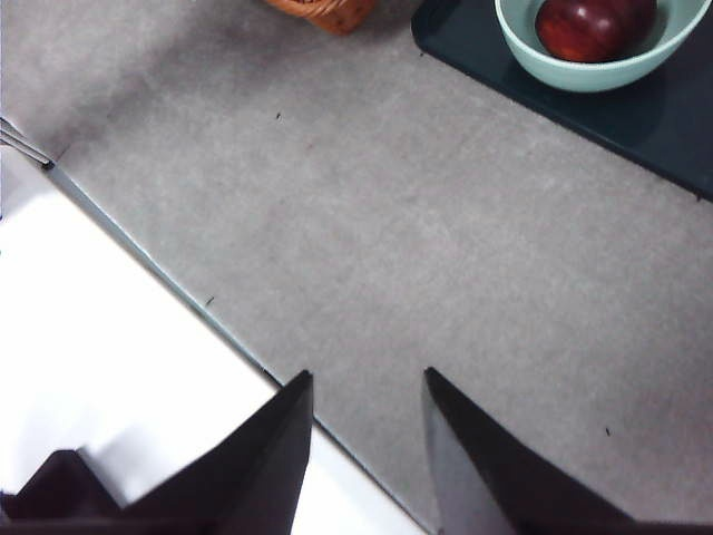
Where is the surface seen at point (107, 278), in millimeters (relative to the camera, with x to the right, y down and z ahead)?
(-204, 9, 400)

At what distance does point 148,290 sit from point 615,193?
337 millimetres

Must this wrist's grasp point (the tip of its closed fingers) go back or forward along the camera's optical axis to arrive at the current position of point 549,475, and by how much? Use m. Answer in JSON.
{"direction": "back", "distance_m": 0.047}

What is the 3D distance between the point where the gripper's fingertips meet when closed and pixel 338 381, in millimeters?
210

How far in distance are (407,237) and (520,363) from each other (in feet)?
0.359

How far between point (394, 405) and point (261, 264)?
0.141 meters

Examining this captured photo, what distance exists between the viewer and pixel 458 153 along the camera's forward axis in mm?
352

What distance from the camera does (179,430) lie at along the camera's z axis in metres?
0.343

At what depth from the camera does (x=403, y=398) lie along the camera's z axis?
1.027 ft

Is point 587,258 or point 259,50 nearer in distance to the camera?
point 587,258

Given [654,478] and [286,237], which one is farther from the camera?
[286,237]

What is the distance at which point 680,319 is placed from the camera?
0.937 feet

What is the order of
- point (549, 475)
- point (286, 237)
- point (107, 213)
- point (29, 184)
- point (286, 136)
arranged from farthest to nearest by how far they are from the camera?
point (29, 184) > point (107, 213) > point (286, 136) > point (286, 237) > point (549, 475)

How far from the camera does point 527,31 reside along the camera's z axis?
1.111ft

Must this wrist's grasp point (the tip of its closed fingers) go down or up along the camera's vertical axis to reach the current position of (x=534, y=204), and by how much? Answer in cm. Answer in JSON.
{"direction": "up", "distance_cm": 7.0}

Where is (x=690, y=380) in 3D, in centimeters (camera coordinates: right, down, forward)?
(17.7, 6.3, 27.5)

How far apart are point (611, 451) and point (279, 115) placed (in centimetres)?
32.9

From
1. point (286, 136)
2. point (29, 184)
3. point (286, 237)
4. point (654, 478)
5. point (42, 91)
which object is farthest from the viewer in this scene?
point (42, 91)

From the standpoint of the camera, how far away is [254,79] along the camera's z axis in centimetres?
42.3

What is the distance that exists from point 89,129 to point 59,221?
0.090m

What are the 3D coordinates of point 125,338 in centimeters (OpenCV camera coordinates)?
(-18.0, 5.4, 37.8)

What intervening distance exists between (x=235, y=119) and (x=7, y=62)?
0.981 feet

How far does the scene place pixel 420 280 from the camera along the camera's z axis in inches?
13.08

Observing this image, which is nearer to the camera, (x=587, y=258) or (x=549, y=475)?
(x=549, y=475)

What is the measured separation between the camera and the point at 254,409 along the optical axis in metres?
0.336

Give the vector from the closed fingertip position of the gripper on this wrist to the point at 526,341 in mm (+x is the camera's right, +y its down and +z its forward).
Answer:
(96, 16, 180)

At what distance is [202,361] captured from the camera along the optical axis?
0.356m
